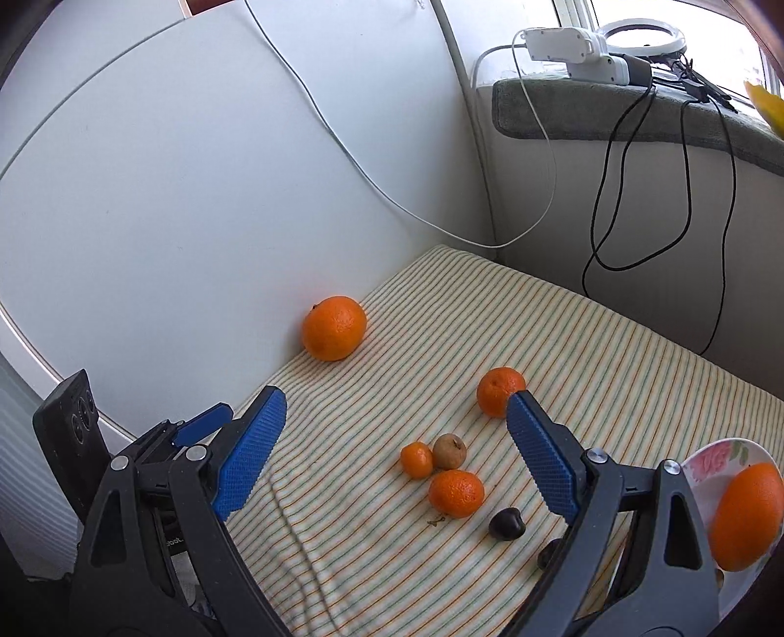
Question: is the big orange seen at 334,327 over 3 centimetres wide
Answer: yes

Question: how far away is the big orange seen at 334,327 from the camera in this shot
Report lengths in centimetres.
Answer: ~28.8 centimetres

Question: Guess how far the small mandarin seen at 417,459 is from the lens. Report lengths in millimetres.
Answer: ~196 millimetres

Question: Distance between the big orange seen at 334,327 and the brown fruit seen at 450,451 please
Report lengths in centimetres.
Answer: ~15.8 centimetres

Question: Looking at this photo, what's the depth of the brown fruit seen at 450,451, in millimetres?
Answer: ~193 millimetres

